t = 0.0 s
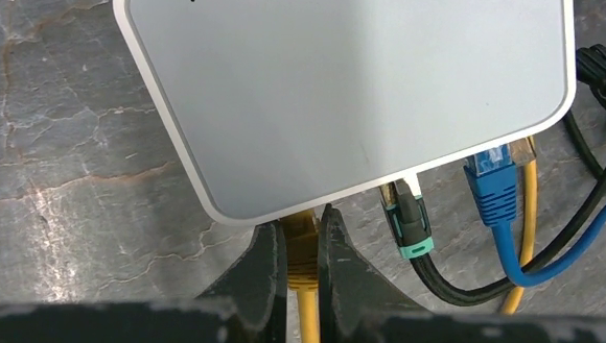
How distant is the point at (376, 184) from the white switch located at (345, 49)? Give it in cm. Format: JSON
{"value_cm": 3.6}
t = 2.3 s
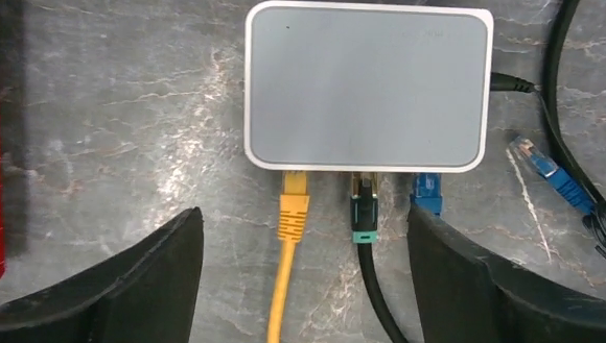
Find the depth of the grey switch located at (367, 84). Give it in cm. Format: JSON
{"value_cm": 18.7}
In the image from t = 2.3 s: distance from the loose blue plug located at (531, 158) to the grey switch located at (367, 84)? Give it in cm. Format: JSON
{"value_cm": 9.7}
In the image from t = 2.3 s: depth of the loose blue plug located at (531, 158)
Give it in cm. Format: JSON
{"value_cm": 22.0}
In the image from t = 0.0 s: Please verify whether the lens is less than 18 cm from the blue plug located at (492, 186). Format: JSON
{"value": true}
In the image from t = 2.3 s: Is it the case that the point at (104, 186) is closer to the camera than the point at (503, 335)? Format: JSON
{"value": false}
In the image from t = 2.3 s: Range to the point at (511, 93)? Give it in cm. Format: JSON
{"value_cm": 21.6}
